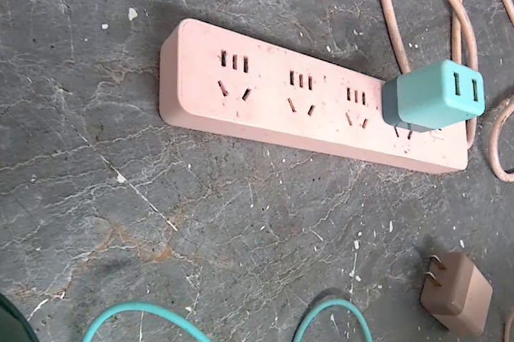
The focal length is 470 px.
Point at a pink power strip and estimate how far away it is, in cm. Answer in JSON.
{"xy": [245, 88], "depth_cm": 23.3}
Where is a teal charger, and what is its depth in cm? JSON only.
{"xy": [436, 97], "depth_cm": 25.8}
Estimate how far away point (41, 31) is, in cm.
20.7
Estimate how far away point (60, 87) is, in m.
0.209
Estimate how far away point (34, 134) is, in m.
0.201
